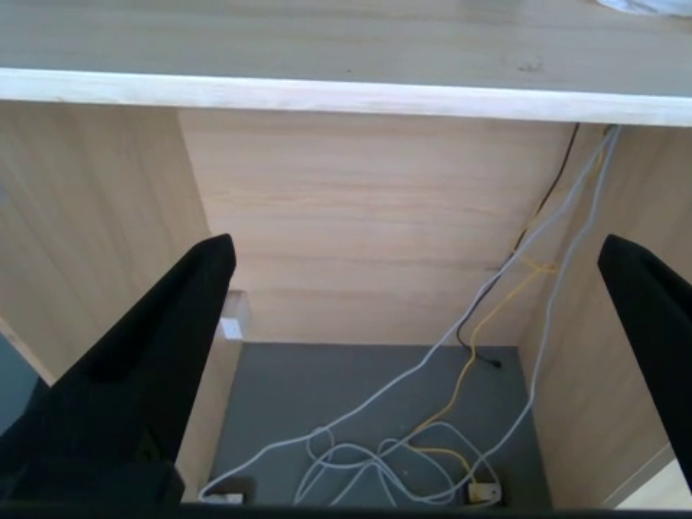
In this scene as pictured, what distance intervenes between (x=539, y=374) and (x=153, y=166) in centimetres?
93.5

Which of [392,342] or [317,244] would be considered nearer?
[317,244]

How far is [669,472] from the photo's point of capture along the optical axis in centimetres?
65.4

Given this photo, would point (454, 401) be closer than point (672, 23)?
No

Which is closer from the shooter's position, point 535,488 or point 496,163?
point 496,163

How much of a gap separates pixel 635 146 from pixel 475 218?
329 mm

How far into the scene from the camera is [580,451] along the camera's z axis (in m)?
0.897

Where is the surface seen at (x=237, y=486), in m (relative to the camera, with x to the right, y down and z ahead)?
(-0.241, 0.513, 1.086)

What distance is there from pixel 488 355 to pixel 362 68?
3.638 ft

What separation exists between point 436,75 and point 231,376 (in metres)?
1.080

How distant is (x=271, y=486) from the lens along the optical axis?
1.080 m

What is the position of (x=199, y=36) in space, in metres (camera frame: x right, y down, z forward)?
(-0.091, -0.140, 0.311)

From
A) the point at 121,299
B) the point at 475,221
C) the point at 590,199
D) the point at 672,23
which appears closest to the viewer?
the point at 672,23

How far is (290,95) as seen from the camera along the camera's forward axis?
261 mm

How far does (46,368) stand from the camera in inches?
21.58

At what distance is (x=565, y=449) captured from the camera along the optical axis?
955mm

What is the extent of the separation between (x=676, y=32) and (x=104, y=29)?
1.298 ft

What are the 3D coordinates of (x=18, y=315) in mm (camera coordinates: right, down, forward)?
(-324, 56, 502)

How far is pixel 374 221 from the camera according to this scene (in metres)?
1.005

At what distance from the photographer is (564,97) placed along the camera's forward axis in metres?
0.253

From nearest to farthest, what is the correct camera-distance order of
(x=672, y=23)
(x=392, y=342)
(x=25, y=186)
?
(x=672, y=23) → (x=25, y=186) → (x=392, y=342)

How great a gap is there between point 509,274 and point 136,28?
3.081 ft

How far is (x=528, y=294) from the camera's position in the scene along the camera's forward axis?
1123mm
